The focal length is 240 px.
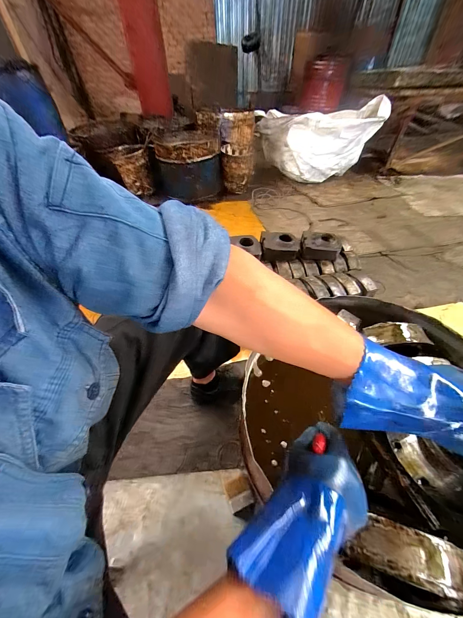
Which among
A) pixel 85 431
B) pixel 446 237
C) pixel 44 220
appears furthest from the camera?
pixel 446 237

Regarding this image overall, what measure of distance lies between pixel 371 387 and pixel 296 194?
2.526 meters

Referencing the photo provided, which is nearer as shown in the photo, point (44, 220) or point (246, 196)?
point (44, 220)

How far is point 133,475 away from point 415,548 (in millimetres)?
716

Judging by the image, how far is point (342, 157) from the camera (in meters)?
2.326

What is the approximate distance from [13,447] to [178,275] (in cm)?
19.3

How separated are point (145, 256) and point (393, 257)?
1.834 metres

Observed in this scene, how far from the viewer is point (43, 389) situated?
0.212 metres

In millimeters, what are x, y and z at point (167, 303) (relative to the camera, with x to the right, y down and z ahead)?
(-54, -5, 201)

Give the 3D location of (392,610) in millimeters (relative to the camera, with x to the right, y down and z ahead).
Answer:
(366, 684, 539)

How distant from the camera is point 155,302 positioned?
0.674ft

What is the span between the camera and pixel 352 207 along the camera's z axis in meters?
2.154

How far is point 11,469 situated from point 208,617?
0.201 meters

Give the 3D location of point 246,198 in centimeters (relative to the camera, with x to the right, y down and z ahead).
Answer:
(15.4, -110.9, 238.9)

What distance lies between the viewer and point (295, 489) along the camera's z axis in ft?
0.848

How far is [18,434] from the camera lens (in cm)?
19.4

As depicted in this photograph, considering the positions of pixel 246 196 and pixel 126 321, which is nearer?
pixel 126 321

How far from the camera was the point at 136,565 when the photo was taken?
597 millimetres

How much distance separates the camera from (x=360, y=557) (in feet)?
1.100

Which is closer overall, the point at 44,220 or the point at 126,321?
the point at 44,220

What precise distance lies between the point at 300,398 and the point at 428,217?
2341 millimetres

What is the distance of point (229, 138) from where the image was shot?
2260 mm

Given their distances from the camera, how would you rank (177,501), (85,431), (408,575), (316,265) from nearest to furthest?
(85,431)
(408,575)
(177,501)
(316,265)
